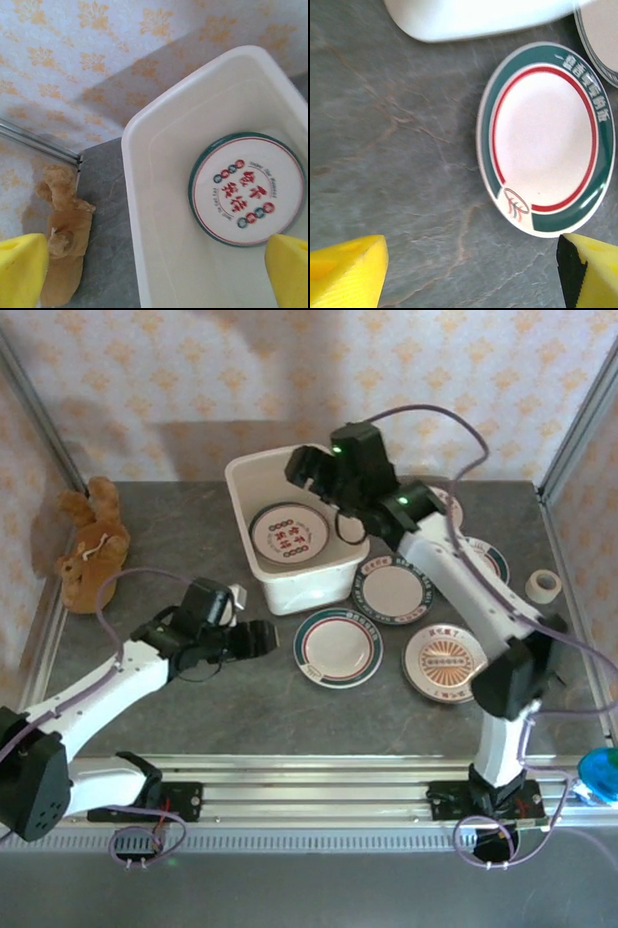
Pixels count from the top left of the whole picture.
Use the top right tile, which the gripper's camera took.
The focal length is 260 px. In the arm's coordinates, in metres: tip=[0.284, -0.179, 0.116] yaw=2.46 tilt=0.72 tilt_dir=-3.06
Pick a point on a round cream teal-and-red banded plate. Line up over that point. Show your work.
Round cream teal-and-red banded plate: pixel (546, 136)
Spot straight below the gripper: (395, 204)
Offset right in the image ≈ 0.145 m
Offset up in the image ≈ 0.053 m
Image right, in the arm's axes = (cos(yaw), sin(yaw)) = (cos(2.46), sin(2.46)) = (-0.777, 0.630)
Image up, in the arm's axes = (-sin(yaw), cos(yaw)) = (-0.630, -0.777)
Move = offset right × image right + offset up × image up = 0.145 × (-0.777, 0.630) + 0.053 × (-0.630, -0.777) = (-0.146, 0.050) m
Target = tip + move = (0.284, -0.179) + (-0.146, 0.050) = (0.138, -0.129) m
Distance to move = √((-0.146)² + 0.050²) = 0.154 m
Already lined up (within 0.02 m)? 0.154 ≥ 0.02, so no
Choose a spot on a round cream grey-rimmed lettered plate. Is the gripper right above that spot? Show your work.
Round cream grey-rimmed lettered plate: pixel (617, 36)
Spot straight below the gripper: (395, 204)
Offset right in the image ≈ 0.269 m
Offset up in the image ≈ 0.181 m
Image right, in the arm's axes = (cos(yaw), sin(yaw)) = (cos(2.46), sin(2.46)) = (-0.777, 0.630)
Image up, in the arm's axes = (-sin(yaw), cos(yaw)) = (-0.630, -0.777)
Move = offset right × image right + offset up × image up = 0.269 × (-0.777, 0.630) + 0.181 × (-0.630, -0.777) = (-0.323, 0.029) m
Target = tip + move = (0.284, -0.179) + (-0.323, 0.029) = (-0.039, -0.150) m
Distance to move = √((-0.323)² + 0.029²) = 0.324 m
Lined up (within 0.02 m)? 0.324 ≥ 0.02, so no
